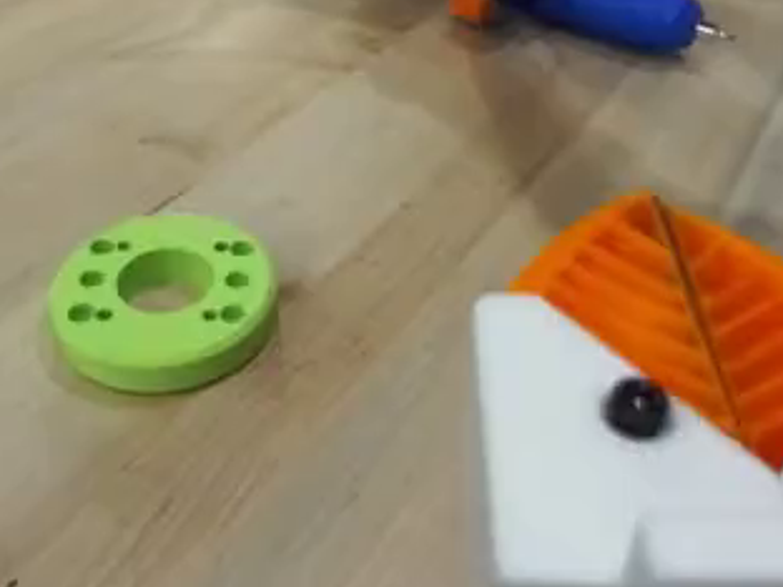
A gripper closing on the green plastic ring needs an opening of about 9 cm.
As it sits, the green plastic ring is 2 cm tall.
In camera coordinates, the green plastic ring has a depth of 38 cm.
